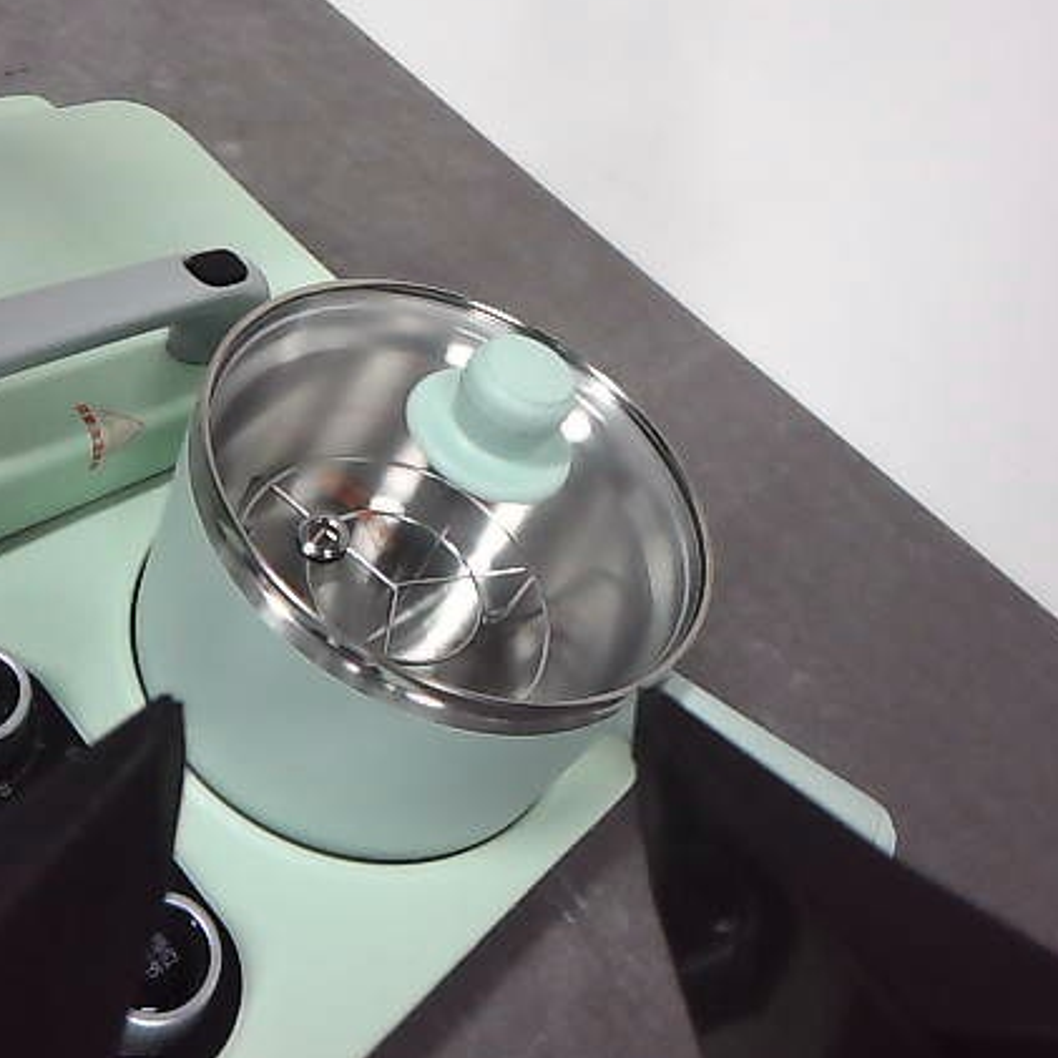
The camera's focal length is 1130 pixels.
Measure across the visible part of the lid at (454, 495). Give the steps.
True span ≈ 10.7 cm
Endpoints: (358, 687), (536, 332)
Apparent span = √((536 - 358)² + (687 - 332)²) = 397 px
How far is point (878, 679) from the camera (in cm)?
55.2
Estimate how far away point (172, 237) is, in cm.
44.0
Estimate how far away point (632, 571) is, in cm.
34.6
